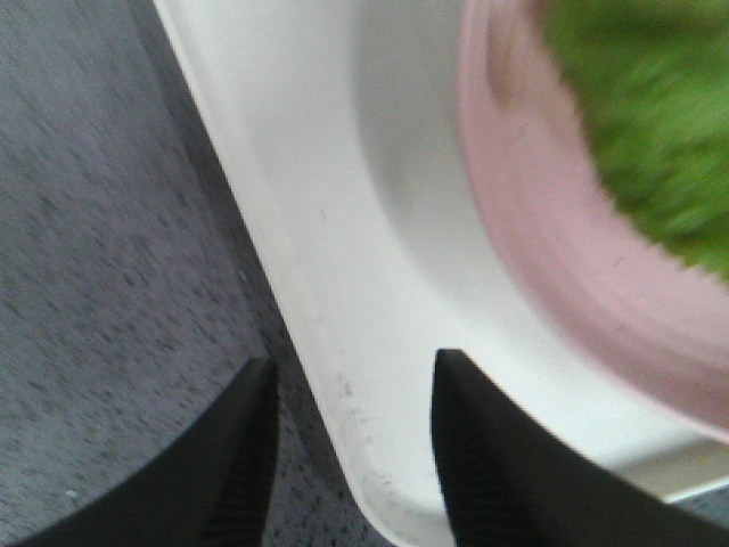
> Which is closer to where the photo was taken from, the spot at (x=603, y=308) or the spot at (x=340, y=256)?
A) the spot at (x=340, y=256)
B) the spot at (x=603, y=308)
B)
> Which sits in front relative to the camera, the spot at (x=70, y=17) or the spot at (x=429, y=487)?
A) the spot at (x=70, y=17)
B) the spot at (x=429, y=487)
B)
> How far is the spot at (x=368, y=456) from me, looking through this camera?
A) 18.0 cm
B) 31.9 cm
A)
> How far is the spot at (x=213, y=115) from where the picture was taken?
A) 79.8 cm
B) 19.4 cm
C) 9.5 cm
D) 39.3 cm
B)
> What's the distance to the spot at (x=120, y=117) from the camera position?
A) 33.8 cm
B) 20.3 cm
B)
